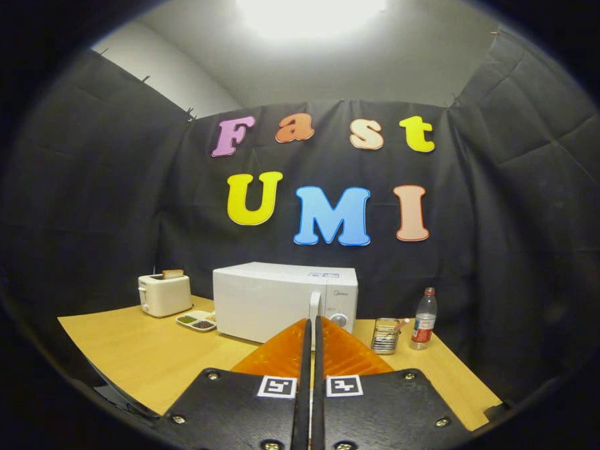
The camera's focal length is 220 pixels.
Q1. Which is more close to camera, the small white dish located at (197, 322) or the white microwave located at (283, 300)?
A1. the white microwave

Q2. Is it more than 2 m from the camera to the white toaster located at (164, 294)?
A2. no

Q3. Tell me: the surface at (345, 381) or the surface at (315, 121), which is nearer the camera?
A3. the surface at (345, 381)

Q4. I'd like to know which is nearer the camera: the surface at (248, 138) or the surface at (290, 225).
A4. the surface at (290, 225)

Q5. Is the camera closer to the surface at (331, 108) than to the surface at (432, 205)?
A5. no

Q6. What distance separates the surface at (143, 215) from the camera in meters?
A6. about 1.035 m

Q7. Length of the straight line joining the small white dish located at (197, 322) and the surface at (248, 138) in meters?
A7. about 1.119 m

